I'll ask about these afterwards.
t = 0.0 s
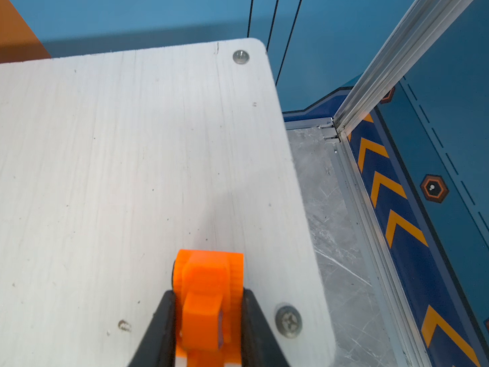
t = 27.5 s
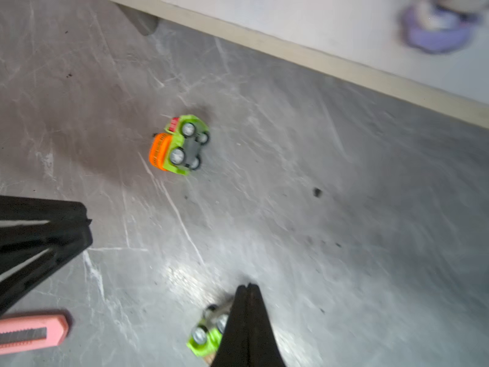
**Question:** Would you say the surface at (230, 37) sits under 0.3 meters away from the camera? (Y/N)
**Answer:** Y

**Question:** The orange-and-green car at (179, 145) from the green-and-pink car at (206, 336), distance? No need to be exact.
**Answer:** 0.13 meters

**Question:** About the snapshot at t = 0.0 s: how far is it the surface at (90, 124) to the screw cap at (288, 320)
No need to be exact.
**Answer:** 0.16 meters

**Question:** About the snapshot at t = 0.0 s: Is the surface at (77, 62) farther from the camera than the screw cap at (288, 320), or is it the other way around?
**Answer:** The surface at (77, 62)

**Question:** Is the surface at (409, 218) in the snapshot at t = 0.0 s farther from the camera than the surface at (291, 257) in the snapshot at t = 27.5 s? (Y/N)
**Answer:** Y

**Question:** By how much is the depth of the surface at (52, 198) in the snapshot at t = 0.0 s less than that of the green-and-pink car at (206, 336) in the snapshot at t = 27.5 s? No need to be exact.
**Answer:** 0.03 meters

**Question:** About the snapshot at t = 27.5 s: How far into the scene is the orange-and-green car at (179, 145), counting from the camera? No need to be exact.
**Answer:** 0.17 meters

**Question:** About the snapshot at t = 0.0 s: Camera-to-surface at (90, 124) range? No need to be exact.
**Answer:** 0.14 meters

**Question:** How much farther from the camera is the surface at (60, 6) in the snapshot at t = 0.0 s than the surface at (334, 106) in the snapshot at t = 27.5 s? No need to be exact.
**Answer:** 0.09 meters

